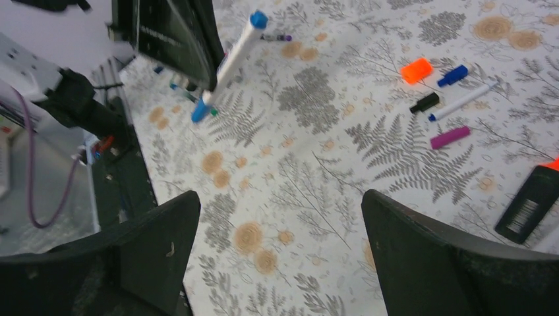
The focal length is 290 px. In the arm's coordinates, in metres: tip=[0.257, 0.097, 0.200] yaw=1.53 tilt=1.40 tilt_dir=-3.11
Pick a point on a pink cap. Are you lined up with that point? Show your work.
Pink cap: pixel (459, 133)
Spot straight below the gripper: (357, 259)
Gap right in the picture ≈ 0.129 m
Gap up in the picture ≈ 0.122 m
Picture right, in the arm's axes = (cos(yaw), sin(yaw)) = (cos(1.53), sin(1.53)) = (0.041, 0.999)
Picture up, in the arm's axes = (-sin(yaw), cos(yaw)) = (-0.999, 0.041)
Move = gap right * picture right + gap up * picture up = 0.129 * (0.041, 0.999) + 0.122 * (-0.999, 0.041) = (-0.117, 0.134) m
New position = tip + move = (0.257, 0.097) + (-0.117, 0.134) = (0.140, 0.231) m
Length of the move = sqrt((-0.117)^2 + 0.134^2) = 0.178 m
Lined up (within 0.02 m)? 0.178 >= 0.02, so no
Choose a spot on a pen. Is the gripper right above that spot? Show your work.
Pen: pixel (480, 91)
Spot straight below the gripper: (357, 259)
Gap right in the picture ≈ 0.163 m
Gap up in the picture ≈ 0.170 m
Picture right, in the arm's axes = (cos(yaw), sin(yaw)) = (cos(1.53), sin(1.53)) = (0.041, 0.999)
Picture up, in the arm's axes = (-sin(yaw), cos(yaw)) = (-0.999, 0.041)
Move = gap right * picture right + gap up * picture up = 0.163 * (0.041, 0.999) + 0.170 * (-0.999, 0.041) = (-0.163, 0.170) m
New position = tip + move = (0.257, 0.097) + (-0.163, 0.170) = (0.094, 0.267) m
Length of the move = sqrt((-0.163)^2 + 0.170^2) = 0.236 m
Lined up (within 0.02 m)? 0.236 >= 0.02, so no
